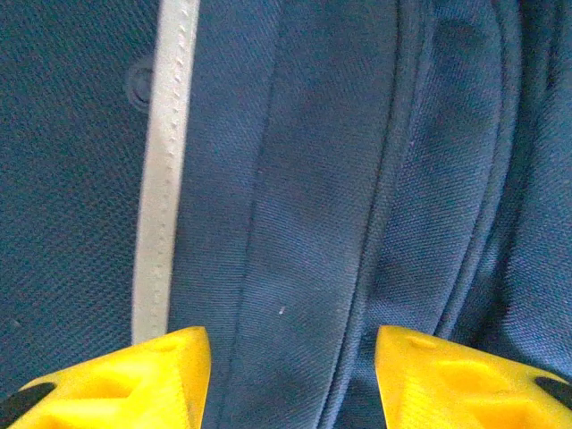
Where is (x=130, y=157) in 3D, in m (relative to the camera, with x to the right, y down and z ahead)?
(-0.044, -0.016, 0.098)

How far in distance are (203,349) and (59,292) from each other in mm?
52

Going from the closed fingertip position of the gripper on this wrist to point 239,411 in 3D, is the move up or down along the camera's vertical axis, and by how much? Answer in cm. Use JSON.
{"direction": "down", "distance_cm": 2.7}

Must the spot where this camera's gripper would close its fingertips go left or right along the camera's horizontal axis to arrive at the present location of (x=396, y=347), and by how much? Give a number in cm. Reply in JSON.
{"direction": "right", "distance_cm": 2.3}

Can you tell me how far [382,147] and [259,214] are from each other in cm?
3.7

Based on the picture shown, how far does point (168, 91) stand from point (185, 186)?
1.00 inches

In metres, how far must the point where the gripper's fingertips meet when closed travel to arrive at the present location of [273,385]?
0.020

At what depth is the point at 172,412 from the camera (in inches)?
2.70

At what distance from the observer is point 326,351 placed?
9.5 centimetres

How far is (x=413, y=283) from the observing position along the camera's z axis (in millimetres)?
98

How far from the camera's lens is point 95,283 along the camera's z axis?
105 mm

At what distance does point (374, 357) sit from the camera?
0.313 feet

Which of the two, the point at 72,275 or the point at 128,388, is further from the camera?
the point at 72,275

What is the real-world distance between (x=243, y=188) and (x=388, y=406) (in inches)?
2.62

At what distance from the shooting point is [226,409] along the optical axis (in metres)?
0.111

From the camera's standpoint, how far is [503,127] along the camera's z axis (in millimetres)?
89

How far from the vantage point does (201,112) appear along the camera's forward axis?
94mm

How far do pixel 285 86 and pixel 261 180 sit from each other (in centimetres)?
2.6

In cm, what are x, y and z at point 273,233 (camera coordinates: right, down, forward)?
(-0.4, 0.6, 9.8)

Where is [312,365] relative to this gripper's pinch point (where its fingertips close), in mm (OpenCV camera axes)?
(6, 8, 4)

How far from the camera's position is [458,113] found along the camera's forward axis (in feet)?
0.298

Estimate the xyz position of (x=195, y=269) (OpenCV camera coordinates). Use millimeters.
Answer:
(-27, 16, 103)

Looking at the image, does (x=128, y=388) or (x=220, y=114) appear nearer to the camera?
(x=128, y=388)

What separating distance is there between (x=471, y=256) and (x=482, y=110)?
0.125 feet
